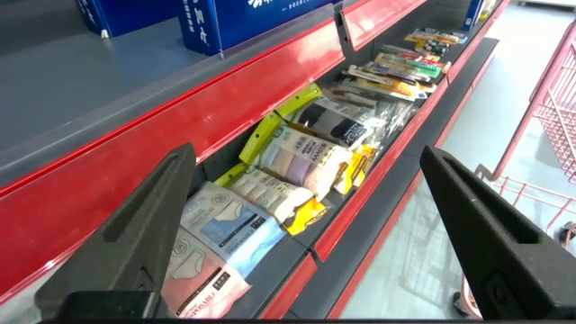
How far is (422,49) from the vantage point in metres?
1.178

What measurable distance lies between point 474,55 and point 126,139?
2.242 meters

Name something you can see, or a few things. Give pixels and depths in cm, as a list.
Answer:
- packets (297,171): 65.5 cm

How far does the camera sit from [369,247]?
3.274 ft

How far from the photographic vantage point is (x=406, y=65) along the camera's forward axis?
3.529 ft

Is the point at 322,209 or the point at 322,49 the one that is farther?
the point at 322,209

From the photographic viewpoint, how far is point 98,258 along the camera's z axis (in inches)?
2.96

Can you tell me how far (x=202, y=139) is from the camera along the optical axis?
0.189 m

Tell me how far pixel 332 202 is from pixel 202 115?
1.629 feet

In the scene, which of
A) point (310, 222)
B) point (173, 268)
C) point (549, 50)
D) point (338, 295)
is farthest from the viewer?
point (549, 50)

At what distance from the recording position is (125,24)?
0.818 ft

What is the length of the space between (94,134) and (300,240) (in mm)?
484

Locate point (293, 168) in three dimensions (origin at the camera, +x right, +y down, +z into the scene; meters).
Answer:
(0.012, -0.001, 0.661)

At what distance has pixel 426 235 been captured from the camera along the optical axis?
1163 millimetres

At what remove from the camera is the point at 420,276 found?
1055mm

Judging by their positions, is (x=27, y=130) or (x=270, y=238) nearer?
(x=27, y=130)

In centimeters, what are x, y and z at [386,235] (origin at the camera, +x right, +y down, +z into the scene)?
(35.0, 23.6, 106.5)

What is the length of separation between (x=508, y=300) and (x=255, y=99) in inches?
7.14
